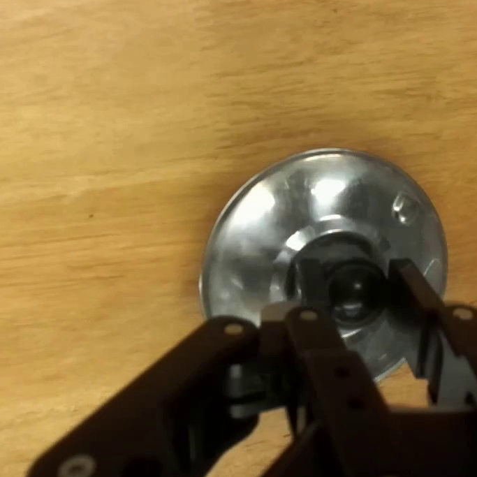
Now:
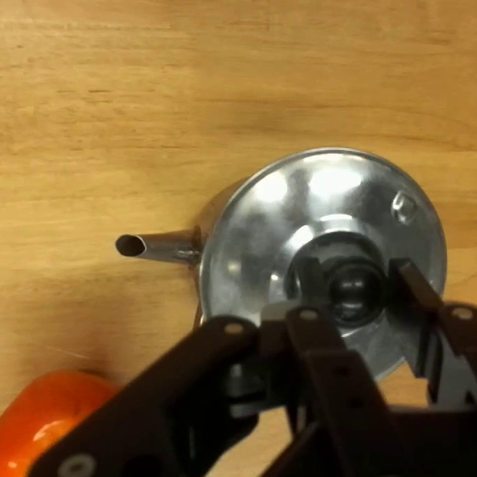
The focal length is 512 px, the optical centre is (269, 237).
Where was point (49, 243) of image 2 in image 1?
out of view
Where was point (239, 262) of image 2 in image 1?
moved
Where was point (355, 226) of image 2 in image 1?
moved
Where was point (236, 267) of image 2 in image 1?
moved
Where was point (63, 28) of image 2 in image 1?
hidden
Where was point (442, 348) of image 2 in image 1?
on the gripper
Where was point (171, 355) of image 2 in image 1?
on the gripper
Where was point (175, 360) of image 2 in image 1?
on the gripper
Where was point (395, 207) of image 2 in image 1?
moved
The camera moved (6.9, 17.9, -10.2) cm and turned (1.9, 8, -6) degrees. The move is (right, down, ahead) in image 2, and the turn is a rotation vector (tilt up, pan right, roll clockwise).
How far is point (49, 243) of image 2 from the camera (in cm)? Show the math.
Match in image 1: out of view, so can't triangulate
Depth by eye ≈ 32.7 cm
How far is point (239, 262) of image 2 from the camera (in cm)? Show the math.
Match in image 1: it moved, so can't triangulate
Depth by eye ≈ 18.5 cm
